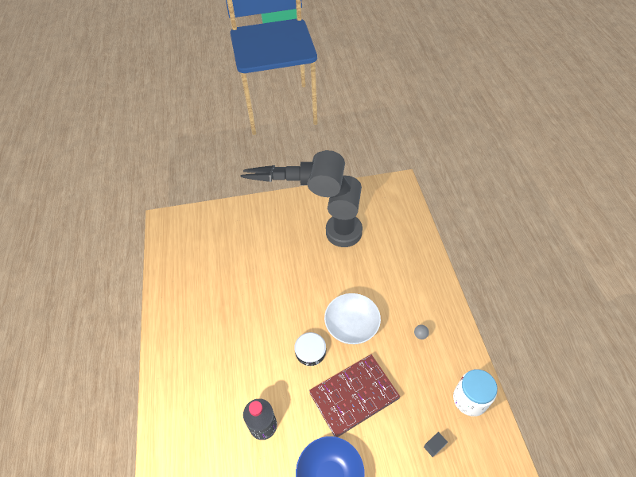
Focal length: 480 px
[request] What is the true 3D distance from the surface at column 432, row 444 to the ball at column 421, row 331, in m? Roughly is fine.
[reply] 0.3 m.
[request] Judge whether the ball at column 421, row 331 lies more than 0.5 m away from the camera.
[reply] Yes.
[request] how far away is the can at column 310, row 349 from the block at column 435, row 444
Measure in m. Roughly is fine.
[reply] 0.4 m.
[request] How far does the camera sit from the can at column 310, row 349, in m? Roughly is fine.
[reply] 1.3 m.
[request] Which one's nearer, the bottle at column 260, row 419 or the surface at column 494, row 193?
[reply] The bottle at column 260, row 419.
